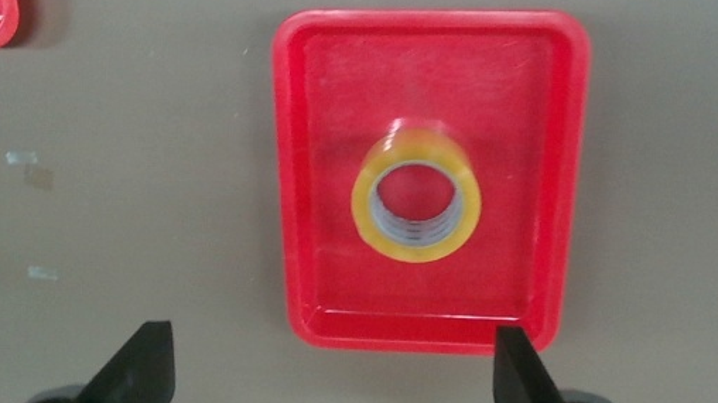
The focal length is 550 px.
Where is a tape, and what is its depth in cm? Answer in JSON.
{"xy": [404, 239], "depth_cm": 49.6}
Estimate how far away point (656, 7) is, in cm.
45.9
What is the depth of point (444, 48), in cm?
48.0
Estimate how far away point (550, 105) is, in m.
0.485
